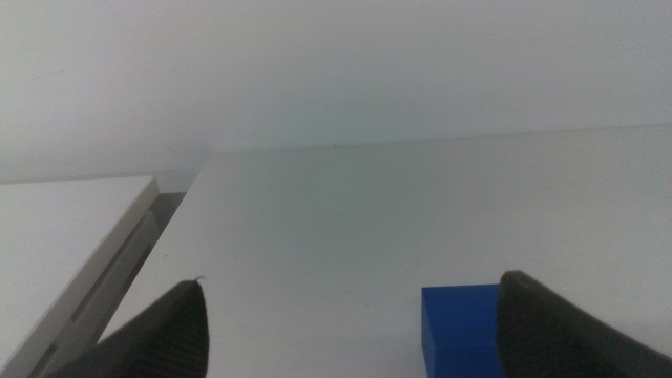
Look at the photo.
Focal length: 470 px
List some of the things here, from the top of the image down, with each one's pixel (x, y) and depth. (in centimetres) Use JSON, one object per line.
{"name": "white drawer cabinet", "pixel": [69, 251], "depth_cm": 46.6}
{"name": "blue box", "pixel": [459, 322], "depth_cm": 27.8}

